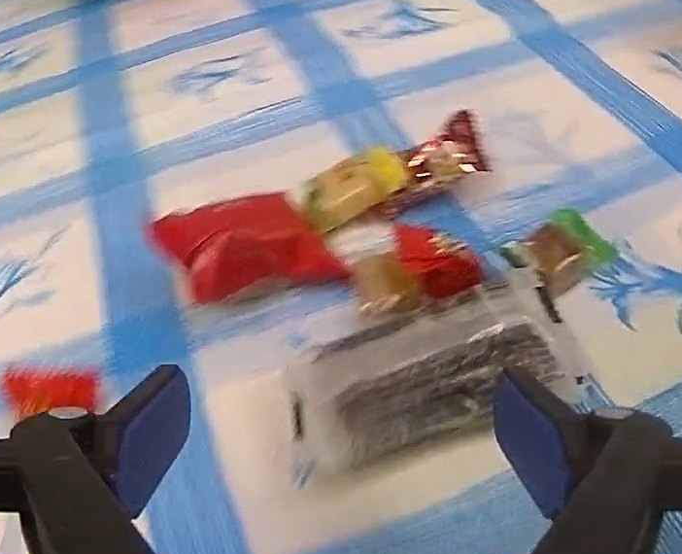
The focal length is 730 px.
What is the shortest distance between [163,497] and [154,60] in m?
0.267

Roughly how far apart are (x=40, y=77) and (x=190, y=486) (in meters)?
0.295

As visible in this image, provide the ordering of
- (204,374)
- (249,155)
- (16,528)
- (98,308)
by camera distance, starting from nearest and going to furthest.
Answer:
1. (16,528)
2. (204,374)
3. (98,308)
4. (249,155)

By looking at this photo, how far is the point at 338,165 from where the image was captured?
281 millimetres

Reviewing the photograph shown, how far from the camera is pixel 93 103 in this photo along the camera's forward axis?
0.364m

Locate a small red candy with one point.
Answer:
(51, 391)

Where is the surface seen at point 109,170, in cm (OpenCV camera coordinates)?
(-10.7, -4.8, 32.0)

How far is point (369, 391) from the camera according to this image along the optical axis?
20.2 cm

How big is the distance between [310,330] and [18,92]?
0.260m

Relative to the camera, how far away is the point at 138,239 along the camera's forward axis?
0.286 m

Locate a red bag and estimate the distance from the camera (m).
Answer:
(248, 250), 0.238 m

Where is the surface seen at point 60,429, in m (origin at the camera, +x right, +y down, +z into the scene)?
(-0.039, 0.022, 0.095)

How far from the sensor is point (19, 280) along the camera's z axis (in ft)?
0.910

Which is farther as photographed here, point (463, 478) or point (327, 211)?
point (327, 211)

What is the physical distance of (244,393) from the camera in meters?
0.228

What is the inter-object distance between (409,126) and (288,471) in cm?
17.2

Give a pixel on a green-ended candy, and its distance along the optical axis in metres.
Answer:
(559, 255), 0.236 metres

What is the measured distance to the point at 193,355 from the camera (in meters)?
0.242

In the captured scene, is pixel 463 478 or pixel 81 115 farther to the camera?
pixel 81 115

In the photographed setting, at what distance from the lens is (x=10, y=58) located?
0.426m
